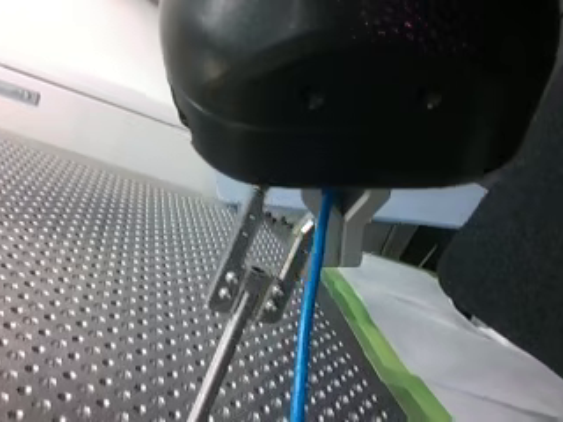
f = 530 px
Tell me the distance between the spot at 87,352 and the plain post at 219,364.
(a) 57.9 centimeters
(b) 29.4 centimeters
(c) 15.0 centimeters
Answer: (c) 15.0 centimeters
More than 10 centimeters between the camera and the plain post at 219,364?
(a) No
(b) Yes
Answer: (b) Yes
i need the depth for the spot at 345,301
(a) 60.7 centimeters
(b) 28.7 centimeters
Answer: (a) 60.7 centimeters
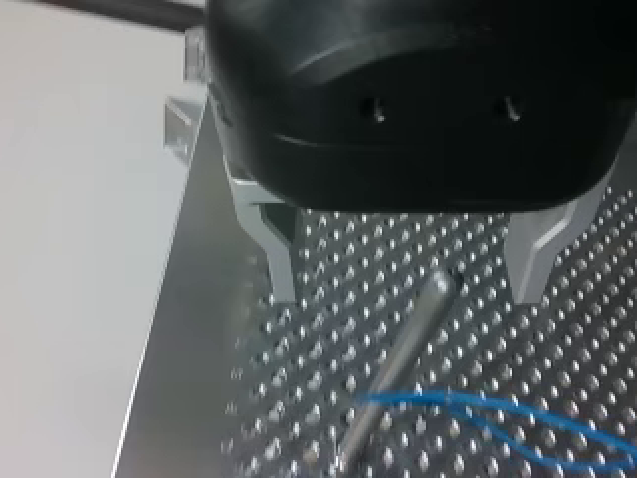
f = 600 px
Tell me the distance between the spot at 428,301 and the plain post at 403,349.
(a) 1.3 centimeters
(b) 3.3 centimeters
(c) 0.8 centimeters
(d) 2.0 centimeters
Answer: (b) 3.3 centimeters
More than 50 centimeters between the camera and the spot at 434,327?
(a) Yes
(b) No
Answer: (b) No
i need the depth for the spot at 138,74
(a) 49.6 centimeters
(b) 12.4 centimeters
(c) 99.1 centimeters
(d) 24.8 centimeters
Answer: (a) 49.6 centimeters
